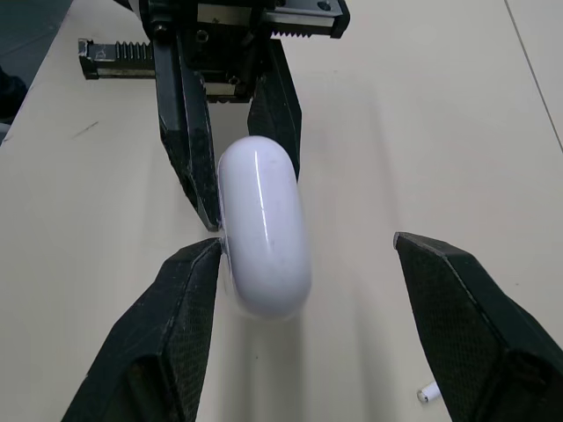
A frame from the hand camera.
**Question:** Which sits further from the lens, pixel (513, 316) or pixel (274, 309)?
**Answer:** Pixel (274, 309).

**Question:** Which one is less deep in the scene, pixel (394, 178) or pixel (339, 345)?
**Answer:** Pixel (339, 345).

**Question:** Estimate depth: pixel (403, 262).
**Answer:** 10.2 centimetres.

